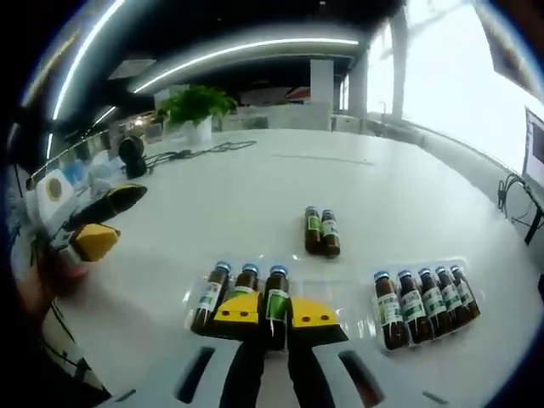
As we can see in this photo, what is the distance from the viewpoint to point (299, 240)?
0.204 meters

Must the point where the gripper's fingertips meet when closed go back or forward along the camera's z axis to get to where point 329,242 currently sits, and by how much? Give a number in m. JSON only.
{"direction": "forward", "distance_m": 0.049}

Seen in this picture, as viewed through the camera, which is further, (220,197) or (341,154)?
(341,154)

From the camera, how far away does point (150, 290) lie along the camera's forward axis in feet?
0.448

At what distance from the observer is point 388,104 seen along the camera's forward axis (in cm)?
200.1

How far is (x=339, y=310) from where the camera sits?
0.126m

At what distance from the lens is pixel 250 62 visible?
381.3cm

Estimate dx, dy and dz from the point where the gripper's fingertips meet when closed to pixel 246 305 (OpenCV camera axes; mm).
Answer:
(-30, -3, -41)

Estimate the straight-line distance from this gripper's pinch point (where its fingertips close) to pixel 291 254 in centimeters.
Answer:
5.8

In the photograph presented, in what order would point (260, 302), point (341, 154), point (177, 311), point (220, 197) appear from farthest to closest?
point (341, 154)
point (220, 197)
point (177, 311)
point (260, 302)

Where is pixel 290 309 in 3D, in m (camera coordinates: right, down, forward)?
(0.006, 0.060, 0.096)

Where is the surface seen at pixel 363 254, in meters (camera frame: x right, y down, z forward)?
(0.090, 0.048, 0.178)

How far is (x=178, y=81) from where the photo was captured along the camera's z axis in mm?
3724

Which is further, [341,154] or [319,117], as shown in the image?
[319,117]

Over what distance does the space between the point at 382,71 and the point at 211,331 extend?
3.610 meters

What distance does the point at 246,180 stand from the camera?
359 mm

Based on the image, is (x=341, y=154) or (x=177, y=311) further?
(x=341, y=154)

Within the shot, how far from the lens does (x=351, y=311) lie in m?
0.124

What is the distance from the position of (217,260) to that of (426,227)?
0.948ft

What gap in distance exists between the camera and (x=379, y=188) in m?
0.316

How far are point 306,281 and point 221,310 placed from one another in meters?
0.093

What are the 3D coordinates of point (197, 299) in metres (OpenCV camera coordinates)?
(-0.075, 0.081, 0.136)

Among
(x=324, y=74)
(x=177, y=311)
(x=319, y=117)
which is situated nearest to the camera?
(x=177, y=311)

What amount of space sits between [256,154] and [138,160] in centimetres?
40.1

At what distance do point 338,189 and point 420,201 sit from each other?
0.169m

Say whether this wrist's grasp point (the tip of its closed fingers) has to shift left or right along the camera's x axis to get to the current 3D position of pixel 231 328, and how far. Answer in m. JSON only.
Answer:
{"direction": "left", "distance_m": 0.033}

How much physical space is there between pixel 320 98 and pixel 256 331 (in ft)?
18.272
